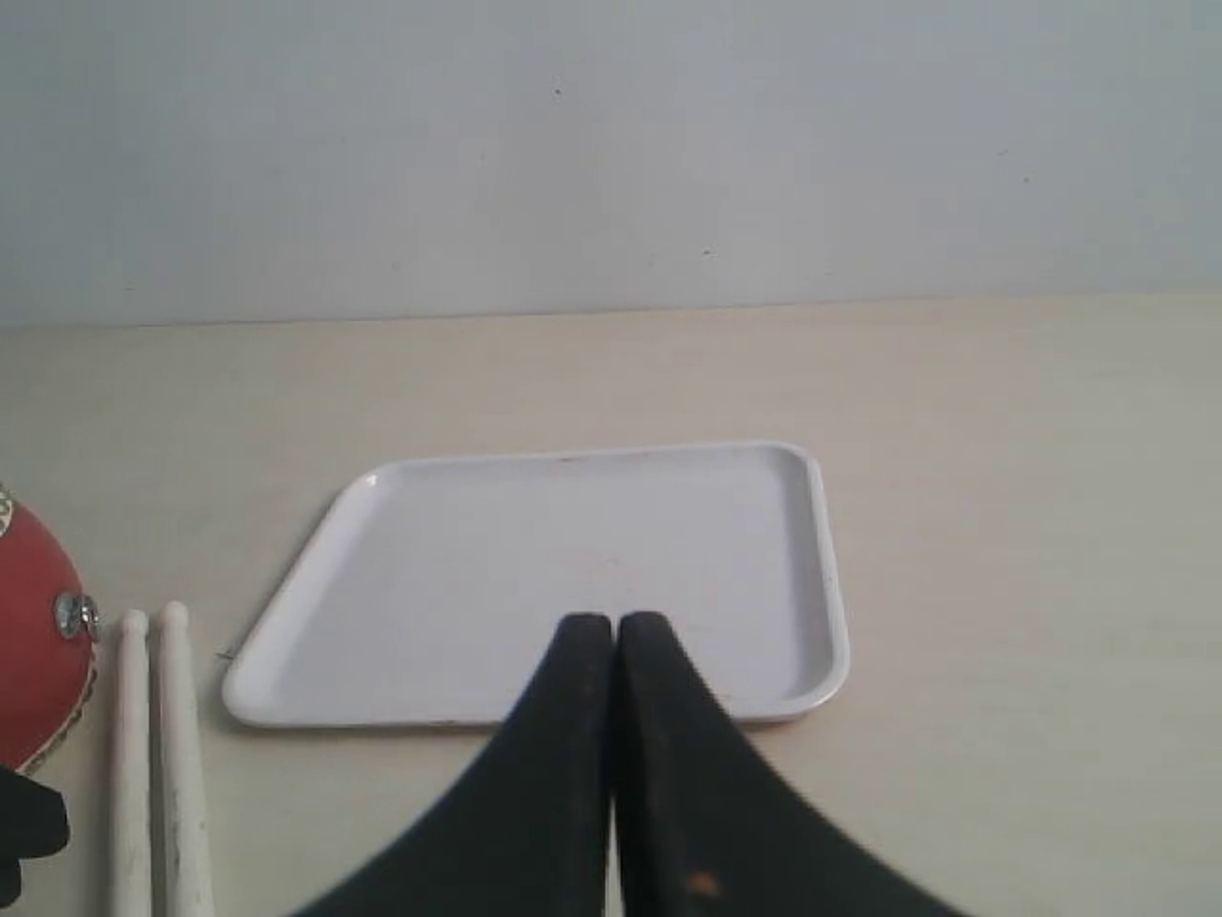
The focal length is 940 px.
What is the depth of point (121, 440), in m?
0.643
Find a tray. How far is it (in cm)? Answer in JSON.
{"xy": [413, 616], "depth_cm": 43.7}
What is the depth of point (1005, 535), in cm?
43.5
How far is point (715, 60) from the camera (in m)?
0.613
